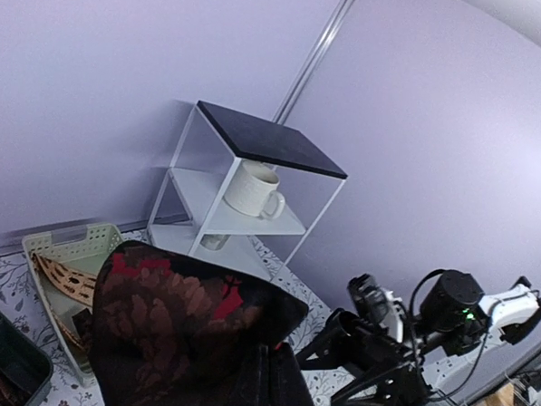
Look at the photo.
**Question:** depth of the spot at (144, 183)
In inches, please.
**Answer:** 27.8 inches

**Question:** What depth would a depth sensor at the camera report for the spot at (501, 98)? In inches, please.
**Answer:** 23.1 inches

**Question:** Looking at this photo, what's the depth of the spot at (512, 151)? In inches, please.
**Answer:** 23.2 inches

